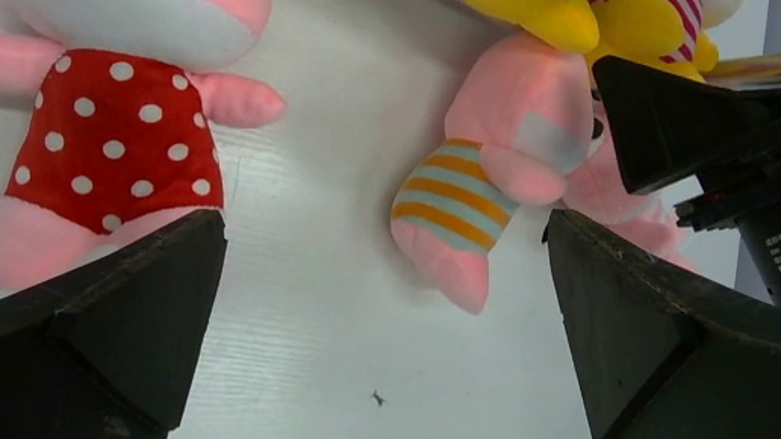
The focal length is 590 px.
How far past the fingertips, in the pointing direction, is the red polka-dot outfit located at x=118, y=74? 9.1 centimetres.
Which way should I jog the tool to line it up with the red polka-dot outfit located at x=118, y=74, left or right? Left.
